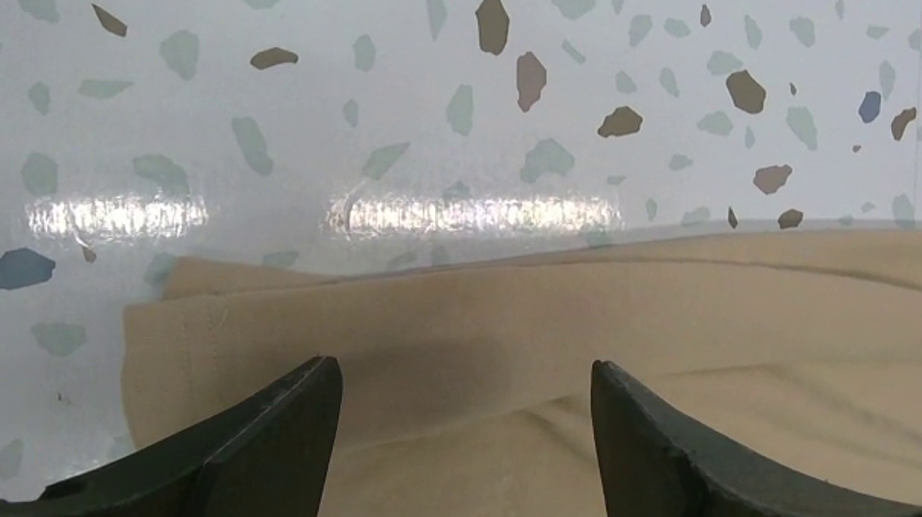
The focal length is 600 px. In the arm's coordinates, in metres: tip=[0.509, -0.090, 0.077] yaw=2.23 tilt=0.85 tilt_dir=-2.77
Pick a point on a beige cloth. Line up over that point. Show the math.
Beige cloth: at (817, 345)
Where the gripper would land: (423, 342)
Error right in the picture ≈ 0.181 m
Error up in the picture ≈ -0.011 m
Picture right, in the arm's axes = (cos(yaw), sin(yaw)) = (cos(2.23), sin(2.23)) = (-0.612, 0.790)
Picture up, in the arm's axes = (-sin(yaw), cos(yaw)) = (-0.790, -0.612)
Move = error right × picture right + error up × picture up = 0.181 × (-0.612, 0.790) + (-0.011) × (-0.790, -0.612) = (-0.102, 0.150) m
Target = tip + move = (0.509, -0.090) + (-0.102, 0.150) = (0.407, 0.060) m
Distance to move = √((-0.102)² + 0.150²) = 0.181 m
Already lined up (within 0.02 m)? 0.181 ≥ 0.02, so no
